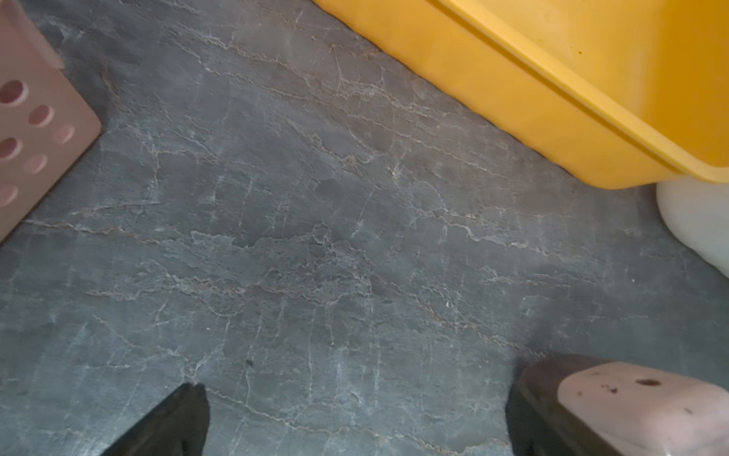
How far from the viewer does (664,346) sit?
242 mm

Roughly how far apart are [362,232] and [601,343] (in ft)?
0.589

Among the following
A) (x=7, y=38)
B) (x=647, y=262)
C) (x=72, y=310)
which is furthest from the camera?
(x=647, y=262)

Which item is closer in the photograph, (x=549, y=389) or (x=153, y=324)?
(x=153, y=324)

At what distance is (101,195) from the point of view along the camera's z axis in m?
0.149

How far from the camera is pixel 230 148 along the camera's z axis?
170mm

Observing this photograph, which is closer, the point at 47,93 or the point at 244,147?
the point at 47,93

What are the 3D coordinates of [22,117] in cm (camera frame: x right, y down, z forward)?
(-12.0, -3.6, 10.8)

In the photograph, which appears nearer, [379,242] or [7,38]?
[7,38]

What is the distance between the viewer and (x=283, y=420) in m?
0.160

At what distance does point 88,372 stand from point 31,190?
7.6 centimetres

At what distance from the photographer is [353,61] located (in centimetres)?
19.9

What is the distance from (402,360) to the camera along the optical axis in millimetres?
183

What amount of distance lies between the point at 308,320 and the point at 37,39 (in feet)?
0.477

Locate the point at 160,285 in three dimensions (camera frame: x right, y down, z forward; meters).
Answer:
(-0.096, 0.025, 0.152)

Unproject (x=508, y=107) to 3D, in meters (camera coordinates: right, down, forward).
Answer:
(0.084, -0.066, 0.188)

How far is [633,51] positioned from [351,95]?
0.830ft

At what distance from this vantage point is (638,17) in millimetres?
278

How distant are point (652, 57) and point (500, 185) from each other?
182 mm

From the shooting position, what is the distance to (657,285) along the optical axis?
249 mm

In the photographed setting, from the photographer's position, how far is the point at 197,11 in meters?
0.174

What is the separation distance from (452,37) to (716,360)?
302mm

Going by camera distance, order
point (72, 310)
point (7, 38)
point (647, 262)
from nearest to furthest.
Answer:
point (7, 38), point (72, 310), point (647, 262)
